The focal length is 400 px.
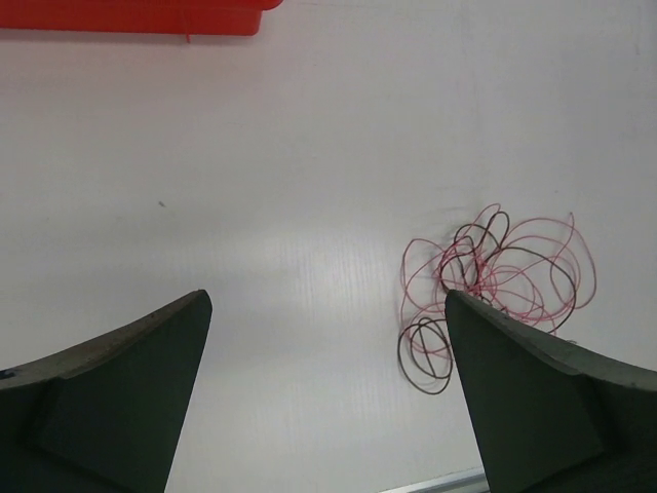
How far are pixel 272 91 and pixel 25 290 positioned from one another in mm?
253

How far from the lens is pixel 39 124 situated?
312 mm

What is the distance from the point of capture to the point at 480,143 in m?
0.392

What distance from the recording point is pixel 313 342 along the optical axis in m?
0.350

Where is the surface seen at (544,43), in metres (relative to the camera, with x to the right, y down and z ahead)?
(0.240, -0.224, 0.410)

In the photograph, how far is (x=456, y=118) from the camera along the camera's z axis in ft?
1.268

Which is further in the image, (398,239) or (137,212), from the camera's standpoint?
(398,239)

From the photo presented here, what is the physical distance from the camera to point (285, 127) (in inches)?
13.85

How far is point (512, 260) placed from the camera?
0.395 meters

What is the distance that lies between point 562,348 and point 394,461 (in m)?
0.324

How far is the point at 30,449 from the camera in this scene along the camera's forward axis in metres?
0.063

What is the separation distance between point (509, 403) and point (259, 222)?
0.275 meters

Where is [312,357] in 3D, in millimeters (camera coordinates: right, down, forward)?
(-5, 89, 350)

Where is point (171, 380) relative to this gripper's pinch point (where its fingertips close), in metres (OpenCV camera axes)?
(-0.040, 0.018, -0.034)

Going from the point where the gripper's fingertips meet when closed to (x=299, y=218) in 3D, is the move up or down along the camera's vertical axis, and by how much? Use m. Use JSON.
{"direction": "up", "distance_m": 0.050}

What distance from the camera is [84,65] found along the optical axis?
1.050ft

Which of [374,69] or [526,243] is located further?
[526,243]

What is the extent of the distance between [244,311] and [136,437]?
0.804ft

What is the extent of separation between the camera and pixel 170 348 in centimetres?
11.4

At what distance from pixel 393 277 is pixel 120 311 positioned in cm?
23.2

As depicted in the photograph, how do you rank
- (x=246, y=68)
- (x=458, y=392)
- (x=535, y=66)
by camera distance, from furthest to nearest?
(x=535, y=66)
(x=458, y=392)
(x=246, y=68)

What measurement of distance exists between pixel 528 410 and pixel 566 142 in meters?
0.421

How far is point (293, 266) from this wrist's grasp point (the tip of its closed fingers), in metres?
0.201

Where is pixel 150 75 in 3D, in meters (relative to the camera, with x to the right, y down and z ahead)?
(-0.138, -0.150, 0.330)

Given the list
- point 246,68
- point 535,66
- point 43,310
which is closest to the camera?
point 43,310

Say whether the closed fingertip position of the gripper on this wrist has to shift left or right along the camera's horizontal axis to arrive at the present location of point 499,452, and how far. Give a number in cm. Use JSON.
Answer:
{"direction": "right", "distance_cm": 4.9}

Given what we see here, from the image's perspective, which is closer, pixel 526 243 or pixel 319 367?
pixel 319 367
